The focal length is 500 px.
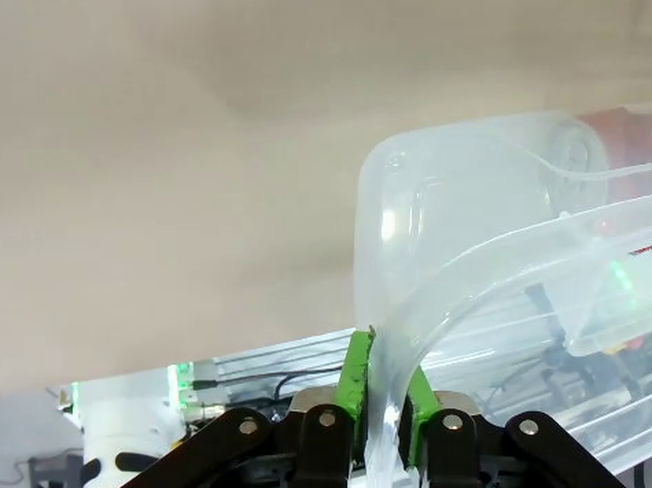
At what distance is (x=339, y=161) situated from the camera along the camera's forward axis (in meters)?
0.350

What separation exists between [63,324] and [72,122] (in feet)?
0.631

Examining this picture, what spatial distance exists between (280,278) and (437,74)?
20.5cm

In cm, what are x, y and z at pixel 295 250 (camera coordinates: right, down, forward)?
(-2.4, 0.5, 39.5)

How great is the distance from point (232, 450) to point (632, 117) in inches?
16.91

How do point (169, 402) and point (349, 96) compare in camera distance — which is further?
point (169, 402)

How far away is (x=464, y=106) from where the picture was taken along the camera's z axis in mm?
341

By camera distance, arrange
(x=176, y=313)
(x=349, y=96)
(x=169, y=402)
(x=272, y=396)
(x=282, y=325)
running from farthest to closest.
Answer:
(x=272, y=396), (x=169, y=402), (x=282, y=325), (x=176, y=313), (x=349, y=96)

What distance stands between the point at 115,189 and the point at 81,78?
0.083m

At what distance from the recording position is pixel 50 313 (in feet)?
1.240

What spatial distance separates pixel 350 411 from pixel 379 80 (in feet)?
0.822

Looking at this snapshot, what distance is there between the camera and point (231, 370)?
2.302 feet

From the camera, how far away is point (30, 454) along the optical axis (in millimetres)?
1996

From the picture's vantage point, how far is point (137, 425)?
0.532m

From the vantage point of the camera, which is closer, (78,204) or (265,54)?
(265,54)

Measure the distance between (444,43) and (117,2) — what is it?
8.12 inches

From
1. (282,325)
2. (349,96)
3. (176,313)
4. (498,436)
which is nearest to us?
(498,436)

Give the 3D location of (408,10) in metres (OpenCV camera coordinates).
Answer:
(0.050, -0.147, 0.285)

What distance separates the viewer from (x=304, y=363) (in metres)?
0.739

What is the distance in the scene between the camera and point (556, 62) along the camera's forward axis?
0.330 meters

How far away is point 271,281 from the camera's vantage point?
0.412 meters

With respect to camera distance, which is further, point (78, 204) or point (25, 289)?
point (25, 289)

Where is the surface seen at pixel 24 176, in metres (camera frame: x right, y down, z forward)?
(-0.207, -0.046, 0.295)
